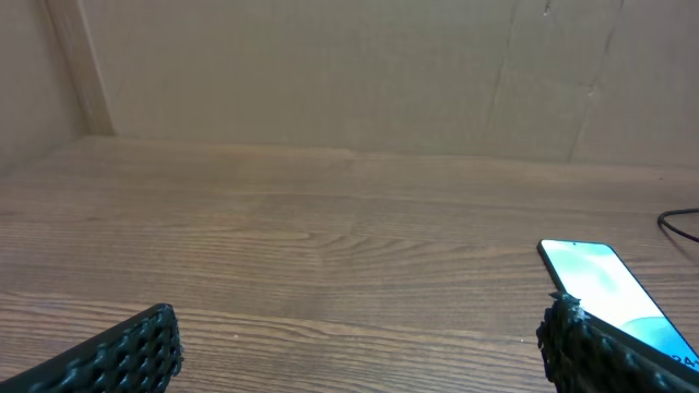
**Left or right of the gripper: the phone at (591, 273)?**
My answer: right.

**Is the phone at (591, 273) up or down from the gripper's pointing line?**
It's down in the gripper's frame.

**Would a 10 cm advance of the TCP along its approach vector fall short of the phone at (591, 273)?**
Yes

